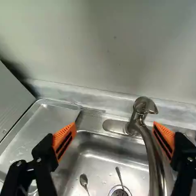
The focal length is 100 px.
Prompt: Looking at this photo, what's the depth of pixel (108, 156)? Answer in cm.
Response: Approximately 50 cm

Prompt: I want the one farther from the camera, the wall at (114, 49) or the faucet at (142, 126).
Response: The wall

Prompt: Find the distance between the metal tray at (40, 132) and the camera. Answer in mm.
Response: Approximately 441 mm

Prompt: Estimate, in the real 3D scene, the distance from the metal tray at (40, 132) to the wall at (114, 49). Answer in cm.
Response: Approximately 43 cm

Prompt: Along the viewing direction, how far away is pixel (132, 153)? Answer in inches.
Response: Approximately 17 in

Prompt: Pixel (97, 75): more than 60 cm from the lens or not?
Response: No

